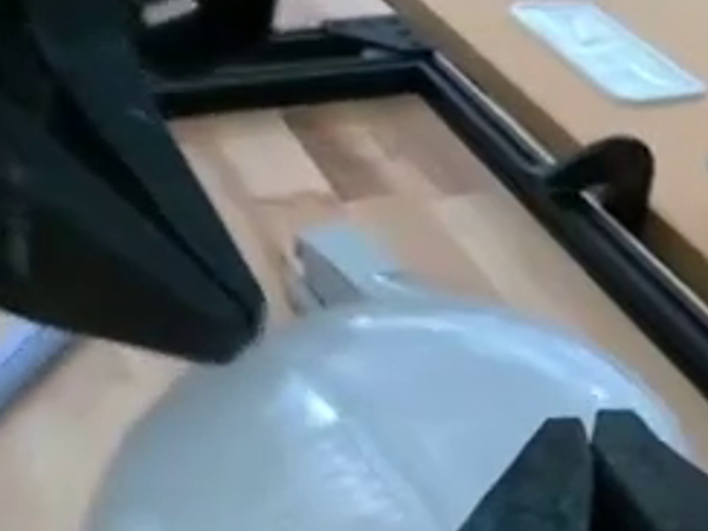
Now determine: the spot at pixel 454,30 or the spot at pixel 573,303, which is farther from the camera?
[a] the spot at pixel 454,30
[b] the spot at pixel 573,303
Answer:
a
Could you estimate how much farther the spot at pixel 506,204 is from the camera than the spot at pixel 114,419?
[a] 27.5 cm
[b] 13.9 cm
[c] 54.4 cm
Answer:
b
Distance from camera: which is greater, the spot at pixel 65,448 or the spot at pixel 407,181?
[a] the spot at pixel 65,448
[b] the spot at pixel 407,181
Answer:
b
